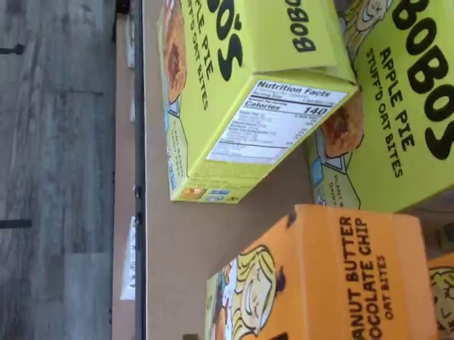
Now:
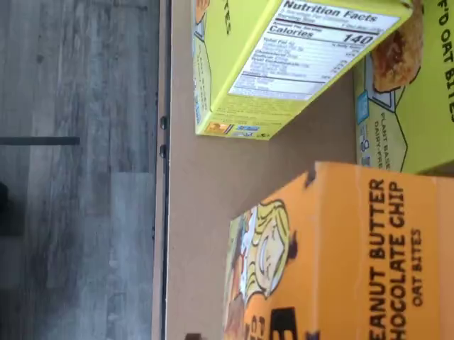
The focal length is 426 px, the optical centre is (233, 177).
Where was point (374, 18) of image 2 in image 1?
[328, 94]
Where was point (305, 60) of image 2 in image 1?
[272, 129]
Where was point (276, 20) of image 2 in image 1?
[251, 96]
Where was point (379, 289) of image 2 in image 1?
[357, 307]
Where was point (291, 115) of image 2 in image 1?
[259, 177]
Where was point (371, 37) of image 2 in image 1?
[325, 109]
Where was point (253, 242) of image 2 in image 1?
[236, 291]
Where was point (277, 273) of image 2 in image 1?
[266, 309]
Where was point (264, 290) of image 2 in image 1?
[253, 328]
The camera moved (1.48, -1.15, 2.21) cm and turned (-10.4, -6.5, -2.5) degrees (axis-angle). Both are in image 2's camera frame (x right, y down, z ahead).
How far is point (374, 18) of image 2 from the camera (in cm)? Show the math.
In image 1: (328, 94)
Lens distortion: small
Corrected for the turn = (328, 94) rotated by (10.4, 6.5, 2.5) degrees = (393, 11)
Shift in x = 393 - 374 = 19 px
Pixels from centre = 393 - 233 = 160 px
Depth = (focal length × move right - pixels from centre × move ahead) / shift = (426 × 1.48 - 160 × 2.21) / 19 = (630.48 - 353.6) / 19 = 276.88 / 19 = 14.6 cm
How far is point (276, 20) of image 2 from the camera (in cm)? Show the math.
In image 1: (251, 96)
Lens distortion: small
Corrected for the turn = (251, 96) rotated by (10.4, 6.5, 2.5) degrees = (308, 12)
Shift in x = 308 - 276 = 32 px
Pixels from centre = 308 - 233 = 75 px
Depth = (focal length × move right - pixels from centre × move ahead) / shift = (426 × 1.48 - 75 × 2.21) / 32 = (630.48 - 165.75) / 32 = 464.73 / 32 = 14.5 cm
